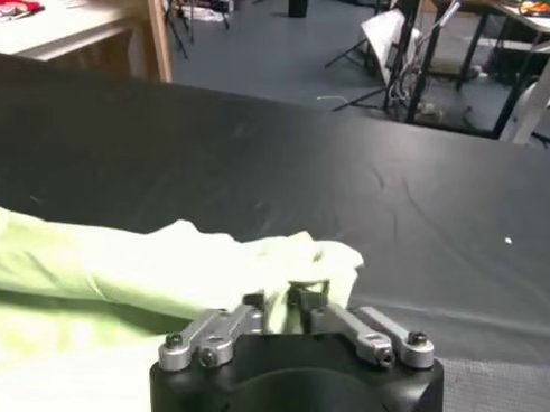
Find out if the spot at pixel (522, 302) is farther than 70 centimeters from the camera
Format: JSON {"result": false}
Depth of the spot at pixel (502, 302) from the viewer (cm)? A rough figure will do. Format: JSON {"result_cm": 30}
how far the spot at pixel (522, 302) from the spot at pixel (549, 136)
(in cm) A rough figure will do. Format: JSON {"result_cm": 246}
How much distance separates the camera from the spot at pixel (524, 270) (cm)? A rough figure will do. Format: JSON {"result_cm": 33}
